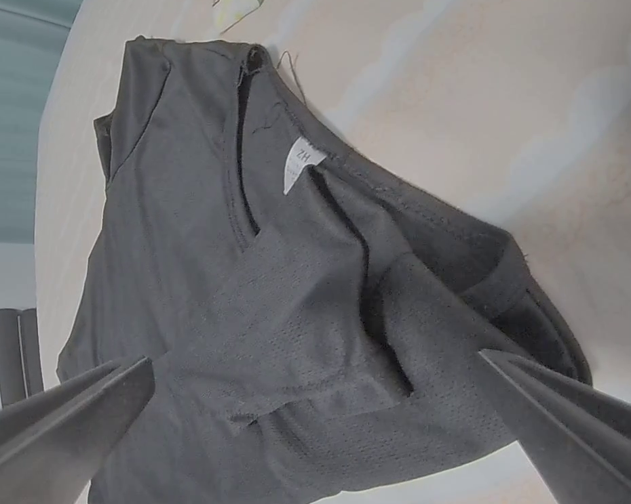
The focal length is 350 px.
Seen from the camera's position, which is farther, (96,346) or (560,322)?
(96,346)

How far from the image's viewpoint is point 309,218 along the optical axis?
0.487 ft

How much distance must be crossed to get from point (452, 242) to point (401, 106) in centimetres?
5.9

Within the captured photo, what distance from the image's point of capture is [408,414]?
4.74 inches

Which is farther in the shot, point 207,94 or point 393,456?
point 207,94

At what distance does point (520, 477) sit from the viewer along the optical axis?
10.4 centimetres

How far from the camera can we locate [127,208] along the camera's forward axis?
0.302 m

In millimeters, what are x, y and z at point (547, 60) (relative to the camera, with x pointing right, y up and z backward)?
(80, 61, -95)

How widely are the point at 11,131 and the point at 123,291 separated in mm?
1941

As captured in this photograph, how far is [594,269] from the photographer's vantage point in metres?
0.093

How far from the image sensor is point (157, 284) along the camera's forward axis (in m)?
0.263

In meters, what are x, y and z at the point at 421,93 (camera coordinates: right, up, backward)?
(0.043, 0.062, -0.128)

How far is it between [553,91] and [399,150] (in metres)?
0.061

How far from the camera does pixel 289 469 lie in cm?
15.8

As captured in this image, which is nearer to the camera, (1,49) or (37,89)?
(1,49)

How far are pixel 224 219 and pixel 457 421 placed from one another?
0.512 feet

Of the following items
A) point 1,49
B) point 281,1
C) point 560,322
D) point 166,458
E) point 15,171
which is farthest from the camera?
point 15,171

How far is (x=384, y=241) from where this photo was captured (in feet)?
0.441

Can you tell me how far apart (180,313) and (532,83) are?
0.239 metres

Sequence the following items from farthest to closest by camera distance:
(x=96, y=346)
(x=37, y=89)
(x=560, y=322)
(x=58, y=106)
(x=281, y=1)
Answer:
(x=37, y=89)
(x=58, y=106)
(x=96, y=346)
(x=281, y=1)
(x=560, y=322)

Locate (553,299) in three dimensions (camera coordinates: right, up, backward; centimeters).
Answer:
(7.5, -1.8, -10.1)

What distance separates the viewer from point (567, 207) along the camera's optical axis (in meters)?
0.097

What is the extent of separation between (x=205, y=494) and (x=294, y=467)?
119 mm
